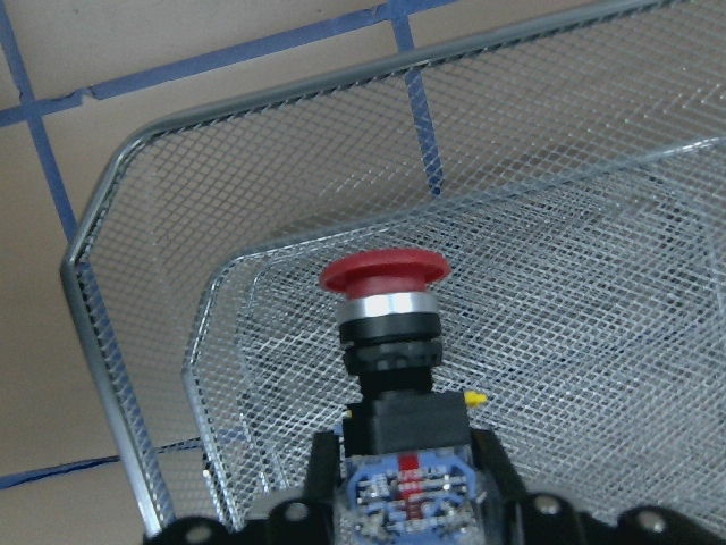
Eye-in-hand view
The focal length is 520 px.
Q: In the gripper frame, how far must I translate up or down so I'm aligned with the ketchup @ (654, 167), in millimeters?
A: I can't tell, because I don't see any ketchup.
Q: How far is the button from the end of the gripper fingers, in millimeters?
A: 59 mm
